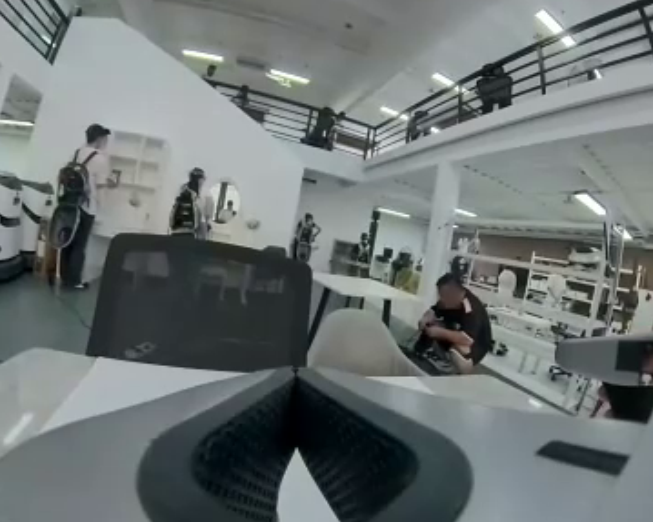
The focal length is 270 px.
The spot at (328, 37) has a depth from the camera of 4.18 m.
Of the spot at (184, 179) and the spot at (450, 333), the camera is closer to the spot at (450, 333).
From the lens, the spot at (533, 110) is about 1.84 m away.
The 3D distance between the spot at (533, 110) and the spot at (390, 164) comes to 2.37 m.
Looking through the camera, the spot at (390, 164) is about 4.07 m away.
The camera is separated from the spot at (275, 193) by 3.19 m.
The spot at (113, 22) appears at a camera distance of 1.98 m.
